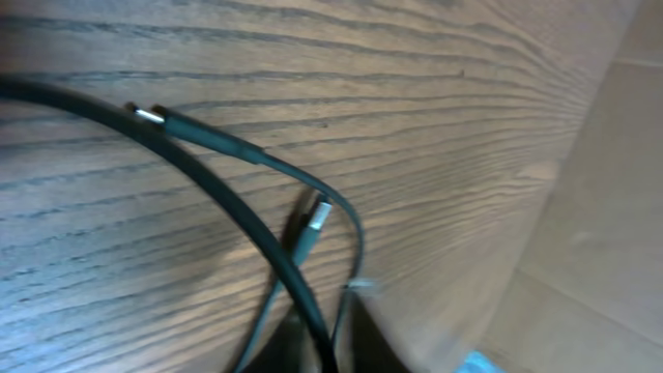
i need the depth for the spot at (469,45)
20.3 cm
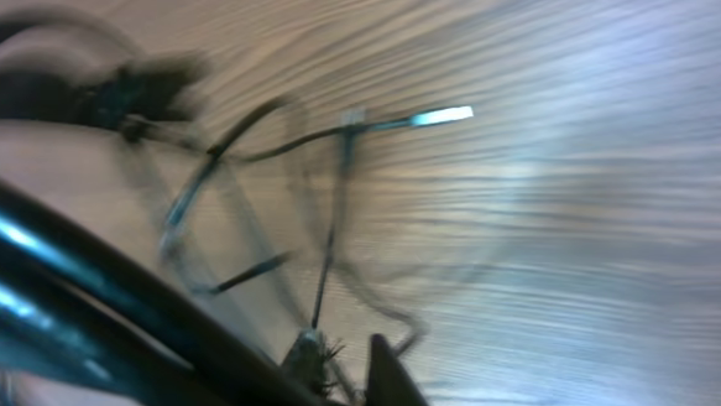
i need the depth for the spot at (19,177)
62.2 cm
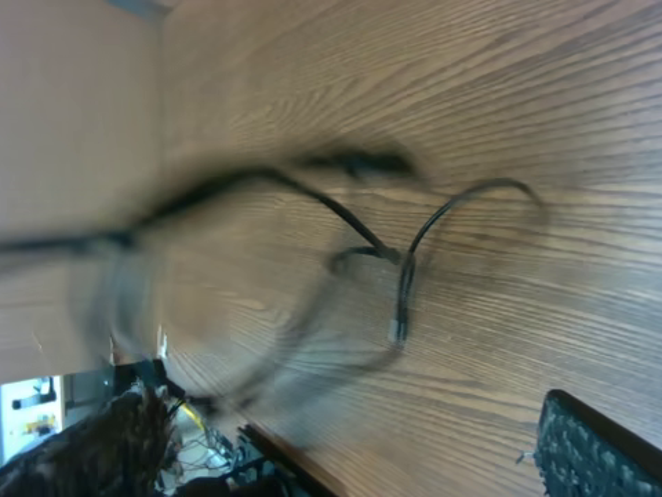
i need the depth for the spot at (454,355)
39.4 cm
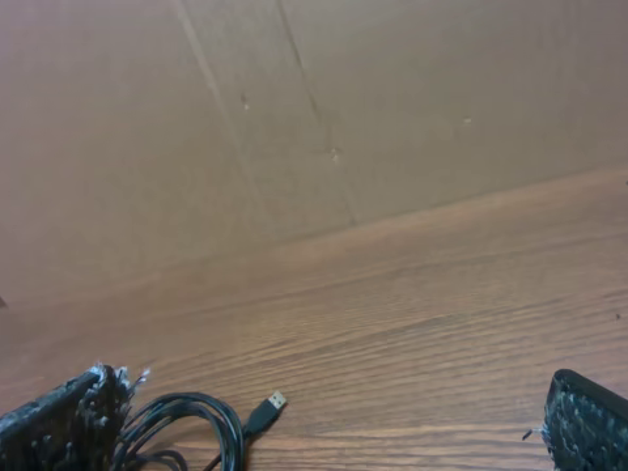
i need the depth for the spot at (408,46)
53.2 cm
